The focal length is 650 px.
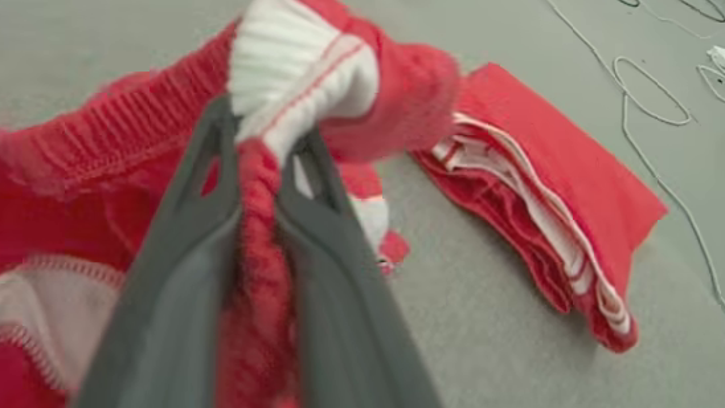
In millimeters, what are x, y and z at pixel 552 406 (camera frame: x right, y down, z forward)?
(91, 96, 362)

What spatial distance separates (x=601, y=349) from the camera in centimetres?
41.9

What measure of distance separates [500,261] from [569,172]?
0.091 m

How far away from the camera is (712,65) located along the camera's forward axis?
98.87 inches

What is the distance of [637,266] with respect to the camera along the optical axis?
0.513 m

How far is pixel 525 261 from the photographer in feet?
1.316

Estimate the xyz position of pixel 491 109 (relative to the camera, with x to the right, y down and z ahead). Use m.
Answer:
(0.084, -0.064, 0.445)

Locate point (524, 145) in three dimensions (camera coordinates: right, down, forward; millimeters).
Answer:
(100, -39, 430)

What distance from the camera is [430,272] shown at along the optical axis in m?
0.363

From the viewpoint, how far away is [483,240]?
0.408 meters

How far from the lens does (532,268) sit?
400 millimetres

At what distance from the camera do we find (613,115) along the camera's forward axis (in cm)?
183.4

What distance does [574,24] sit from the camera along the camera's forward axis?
2119 mm
